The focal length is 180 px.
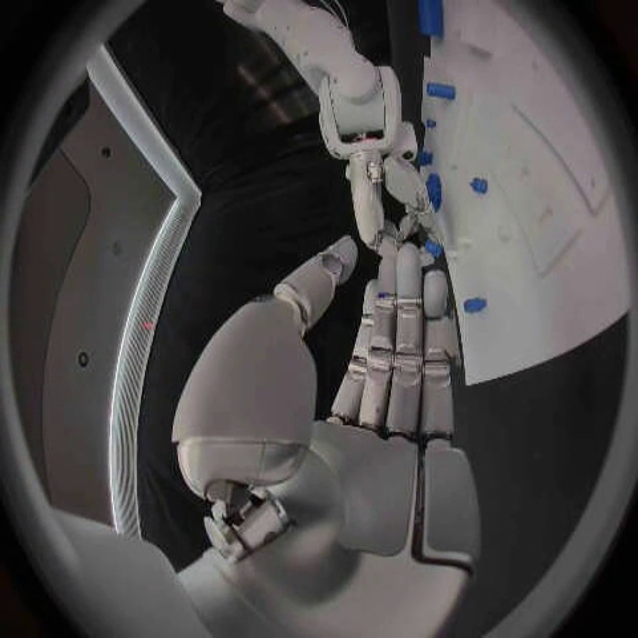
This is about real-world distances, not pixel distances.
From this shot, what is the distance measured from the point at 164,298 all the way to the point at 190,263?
333 mm

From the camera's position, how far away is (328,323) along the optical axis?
0.696 meters

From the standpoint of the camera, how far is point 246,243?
1.033 meters

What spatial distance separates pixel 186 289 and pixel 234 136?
1064 mm

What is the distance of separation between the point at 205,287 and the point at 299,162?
98.0 cm

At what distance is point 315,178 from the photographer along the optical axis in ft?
3.405

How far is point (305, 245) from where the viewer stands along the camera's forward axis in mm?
893

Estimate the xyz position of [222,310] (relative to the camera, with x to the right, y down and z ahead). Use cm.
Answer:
(-56.7, -4.5, 93.3)

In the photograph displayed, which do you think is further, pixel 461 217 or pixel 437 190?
pixel 437 190

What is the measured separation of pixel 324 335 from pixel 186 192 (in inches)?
69.98

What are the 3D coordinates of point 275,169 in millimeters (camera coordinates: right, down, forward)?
(-369, -947, 1207)

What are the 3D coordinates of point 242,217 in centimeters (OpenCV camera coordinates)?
(-56.9, -58.5, 113.4)

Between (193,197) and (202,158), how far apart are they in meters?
0.327

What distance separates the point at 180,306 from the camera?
1.077 meters

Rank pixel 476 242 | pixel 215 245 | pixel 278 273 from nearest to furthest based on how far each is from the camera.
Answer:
pixel 476 242 < pixel 278 273 < pixel 215 245

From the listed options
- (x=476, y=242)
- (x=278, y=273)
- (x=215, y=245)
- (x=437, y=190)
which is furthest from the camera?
(x=215, y=245)

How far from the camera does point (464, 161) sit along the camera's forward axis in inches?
6.35

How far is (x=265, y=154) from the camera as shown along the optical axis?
48.35 inches

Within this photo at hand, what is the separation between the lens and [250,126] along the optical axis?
104.5 centimetres

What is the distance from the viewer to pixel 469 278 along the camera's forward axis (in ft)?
0.655

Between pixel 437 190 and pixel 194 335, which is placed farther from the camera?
pixel 194 335

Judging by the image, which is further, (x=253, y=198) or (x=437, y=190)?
(x=253, y=198)
